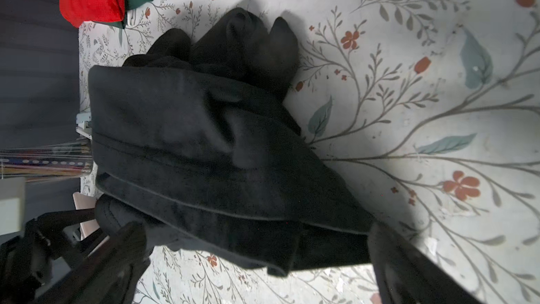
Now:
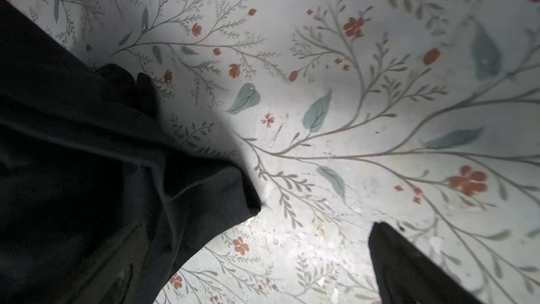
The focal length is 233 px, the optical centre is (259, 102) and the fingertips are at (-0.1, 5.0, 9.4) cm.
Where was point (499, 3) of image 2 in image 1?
[489, 10]
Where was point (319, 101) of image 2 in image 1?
[322, 108]
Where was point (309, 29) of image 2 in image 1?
[311, 43]
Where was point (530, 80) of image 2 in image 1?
[523, 86]
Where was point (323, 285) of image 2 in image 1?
[329, 274]
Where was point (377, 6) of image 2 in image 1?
[370, 20]
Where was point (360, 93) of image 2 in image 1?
[357, 101]
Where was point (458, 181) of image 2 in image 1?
[451, 185]
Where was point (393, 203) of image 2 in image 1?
[390, 203]
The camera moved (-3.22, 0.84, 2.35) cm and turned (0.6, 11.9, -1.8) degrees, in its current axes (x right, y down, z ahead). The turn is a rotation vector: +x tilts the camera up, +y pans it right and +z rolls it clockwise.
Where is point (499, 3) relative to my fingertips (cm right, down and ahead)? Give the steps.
Match in image 1: (489, 10)
Lens distortion: small
Corrected for the turn = (489, 10) rotated by (-0.6, -11.9, 1.8) degrees = (410, 32)
Shift in x = 410 - 499 = -89 px
Pixels from centre = 410 - 259 = 151 px
Depth = (focal length · move right - pixels from centre · move ahead) / shift = (233 · (-3.22) - 151 · 2.35) / (-89) = (-750.26 - 354.85) / (-89) = -1105.11 / (-89) = 12.4 cm
Right of the camera ≈ 12.9 cm
Down from the camera ≈ -4.9 cm
Offset = (right, down, depth) - fingertips = (12.9, -4.9, 12.4) - (-0.1, 5.0, 9.4) = (13.0, -9.9, 3.0) cm
Is that point where the fingertips would close? no
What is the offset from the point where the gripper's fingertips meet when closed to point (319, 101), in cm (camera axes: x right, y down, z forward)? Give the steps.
Match in image 1: (322, 108)
Lens distortion: small
Corrected for the turn = (322, 108) rotated by (-0.6, -11.9, 1.8) degrees = (272, 111)
Shift in x = 272 - 319 = -47 px
Pixels from centre = 272 - 259 = 13 px
Depth = (focal length · move right - pixels from centre · move ahead) / shift = (233 · (-3.22) - 13 · 2.35) / (-47) = (-750.26 - 30.55) / (-47) = -780.81 / (-47) = 16.6 cm
Right of the camera = (x - centre x) · depth / focal length = (319 - 259) · 16.6 / 233 = 4.3 cm
Down from the camera = (y - centre y) · depth / focal length = (101 - 102) · 16.6 / 233 = -0.1 cm
Offset = (right, down, depth) - fingertips = (4.3, -0.1, 16.6) - (-0.1, 5.0, 9.4) = (4.4, -5.1, 7.2) cm
Is that point where the fingertips would close? no
